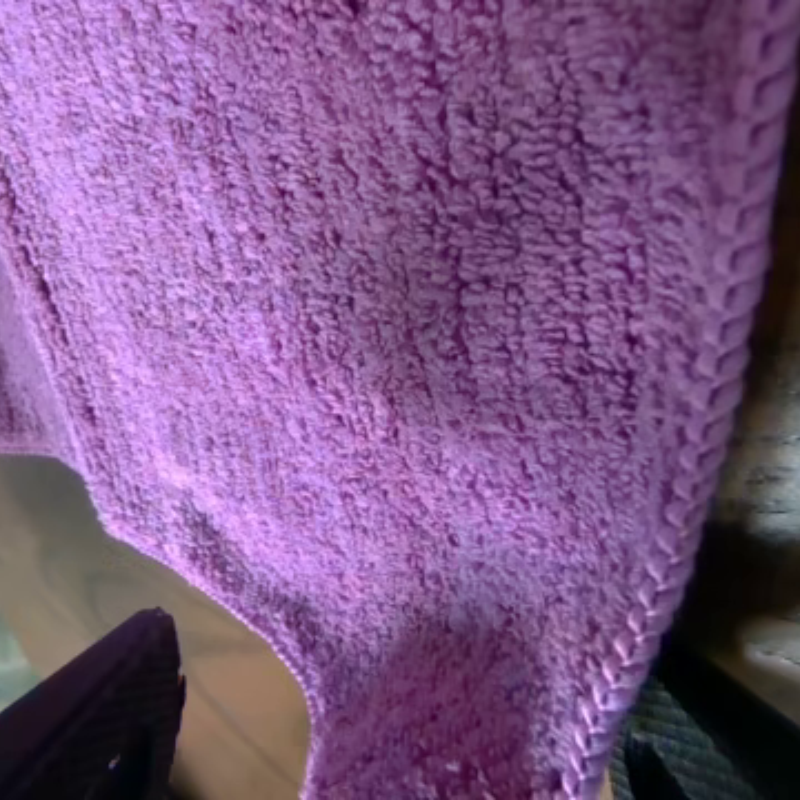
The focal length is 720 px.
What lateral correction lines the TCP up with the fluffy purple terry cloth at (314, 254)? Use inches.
That's 0.4 inches to the left.
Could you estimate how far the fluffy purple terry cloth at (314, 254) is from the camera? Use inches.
The fluffy purple terry cloth at (314, 254) sits about 3.9 inches away.
